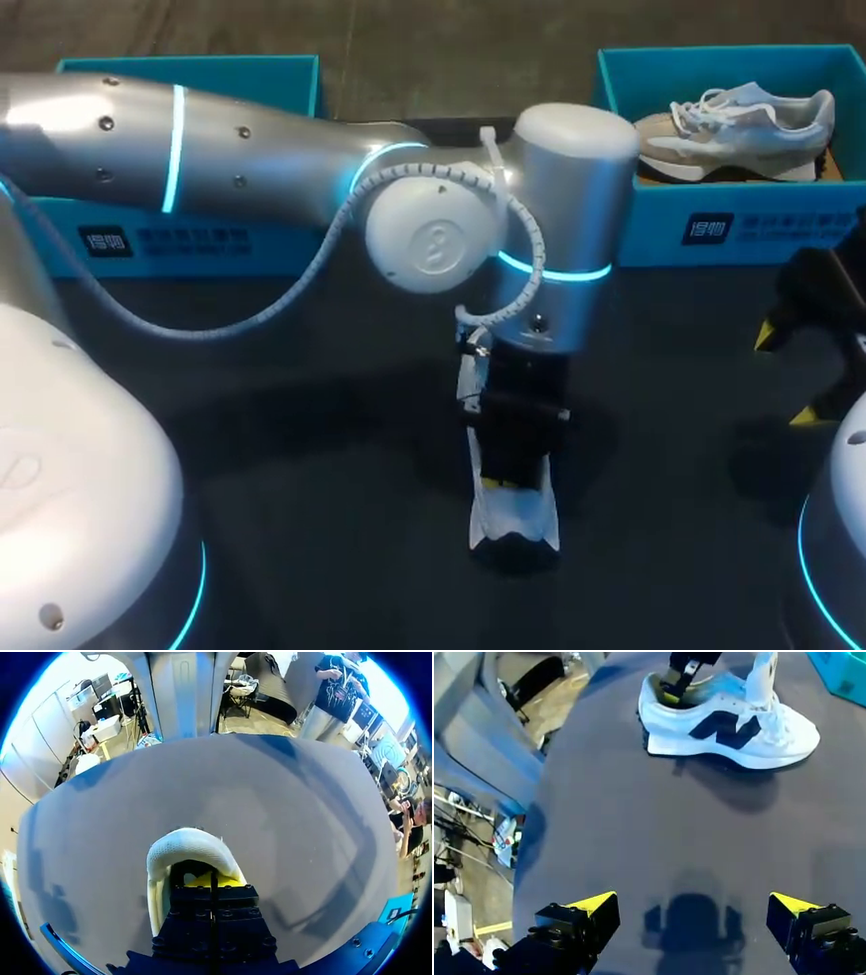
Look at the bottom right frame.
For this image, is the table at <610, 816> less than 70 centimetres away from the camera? Yes
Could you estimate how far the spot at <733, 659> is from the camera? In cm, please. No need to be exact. 41 centimetres
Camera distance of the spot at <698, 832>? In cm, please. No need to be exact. 28 centimetres
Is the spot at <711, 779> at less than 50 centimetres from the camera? Yes
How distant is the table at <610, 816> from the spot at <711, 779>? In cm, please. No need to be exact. 16 centimetres
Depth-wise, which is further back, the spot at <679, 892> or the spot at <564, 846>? The spot at <564, 846>
